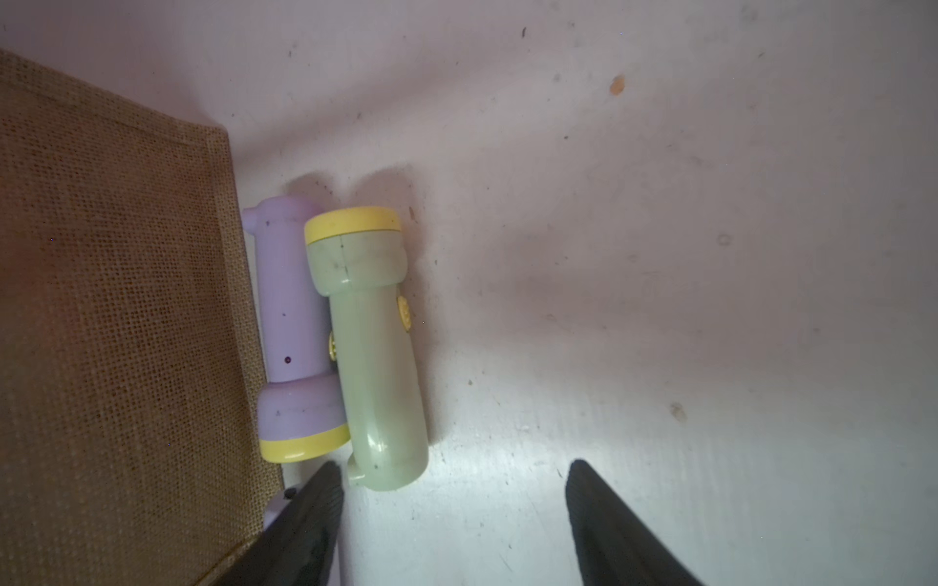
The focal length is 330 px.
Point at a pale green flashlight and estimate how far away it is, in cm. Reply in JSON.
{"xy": [370, 355], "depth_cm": 15.0}
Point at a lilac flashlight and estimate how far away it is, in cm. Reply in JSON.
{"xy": [292, 313], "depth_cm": 15.9}
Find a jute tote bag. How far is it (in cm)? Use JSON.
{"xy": [112, 303], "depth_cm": 15.2}
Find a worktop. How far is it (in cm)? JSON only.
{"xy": [659, 254], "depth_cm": 14.5}
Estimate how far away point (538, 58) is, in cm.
15.8
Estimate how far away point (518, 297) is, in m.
0.162
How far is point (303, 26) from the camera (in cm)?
19.5
